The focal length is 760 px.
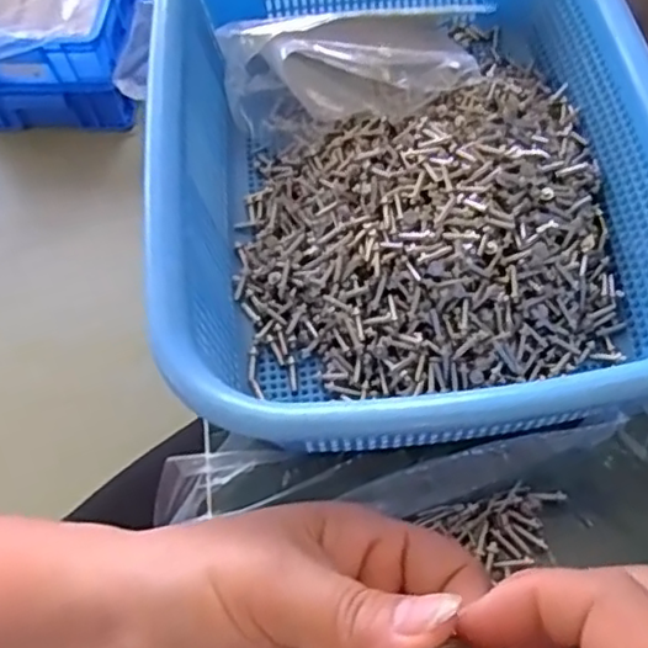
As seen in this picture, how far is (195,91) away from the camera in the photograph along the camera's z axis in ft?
1.115

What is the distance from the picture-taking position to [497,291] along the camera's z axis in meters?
0.303

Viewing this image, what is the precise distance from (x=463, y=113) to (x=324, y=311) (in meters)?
0.112

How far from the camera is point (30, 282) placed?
134.7 cm

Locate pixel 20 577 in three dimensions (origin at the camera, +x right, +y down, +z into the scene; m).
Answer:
(-0.100, 0.084, 0.265)

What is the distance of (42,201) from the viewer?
144.1cm

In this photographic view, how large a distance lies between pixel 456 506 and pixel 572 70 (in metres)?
0.222

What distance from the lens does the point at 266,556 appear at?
0.225 meters

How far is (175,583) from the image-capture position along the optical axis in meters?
0.228

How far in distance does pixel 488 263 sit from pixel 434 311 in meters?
0.030

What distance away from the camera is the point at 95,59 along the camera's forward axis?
1376 millimetres

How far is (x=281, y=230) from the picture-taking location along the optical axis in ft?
1.152

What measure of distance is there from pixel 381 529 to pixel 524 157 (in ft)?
0.581

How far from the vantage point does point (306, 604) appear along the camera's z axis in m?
0.213

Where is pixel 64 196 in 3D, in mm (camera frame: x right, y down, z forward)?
(-474, -237, 1446)

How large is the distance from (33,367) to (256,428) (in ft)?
3.784

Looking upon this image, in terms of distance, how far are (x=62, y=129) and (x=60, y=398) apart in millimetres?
579

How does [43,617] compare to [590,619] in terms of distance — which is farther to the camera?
[43,617]

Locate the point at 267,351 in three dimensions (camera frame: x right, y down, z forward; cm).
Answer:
(-2.3, 1.2, 32.8)

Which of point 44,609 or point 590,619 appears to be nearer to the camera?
point 590,619
